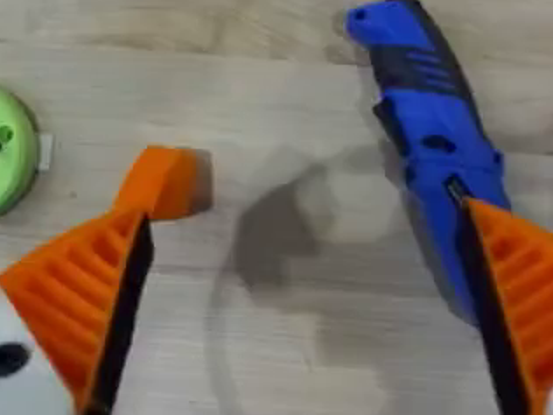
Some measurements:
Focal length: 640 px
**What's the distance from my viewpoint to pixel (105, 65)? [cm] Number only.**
39.8

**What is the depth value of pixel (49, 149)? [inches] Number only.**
15.8

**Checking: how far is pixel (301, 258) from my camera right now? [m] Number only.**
0.390

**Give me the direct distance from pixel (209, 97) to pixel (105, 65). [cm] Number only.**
6.8

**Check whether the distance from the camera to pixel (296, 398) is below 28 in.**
yes

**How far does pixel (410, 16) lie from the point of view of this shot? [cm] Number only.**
35.0

